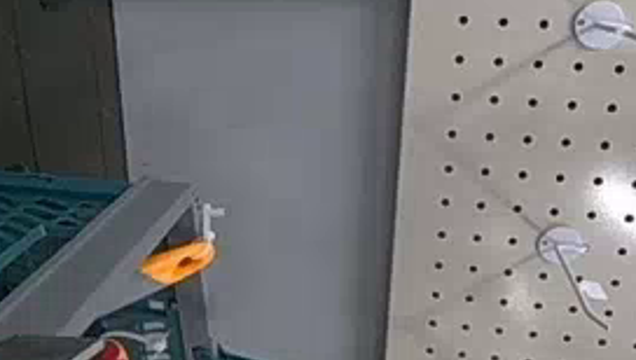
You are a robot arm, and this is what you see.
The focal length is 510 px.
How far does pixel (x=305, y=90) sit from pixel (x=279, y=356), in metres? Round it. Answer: 0.28
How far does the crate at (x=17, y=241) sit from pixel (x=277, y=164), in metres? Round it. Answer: 0.24
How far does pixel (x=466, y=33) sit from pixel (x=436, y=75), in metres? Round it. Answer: 0.04
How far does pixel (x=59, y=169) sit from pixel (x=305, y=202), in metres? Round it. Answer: 0.20
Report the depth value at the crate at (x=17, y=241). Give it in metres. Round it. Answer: 0.25
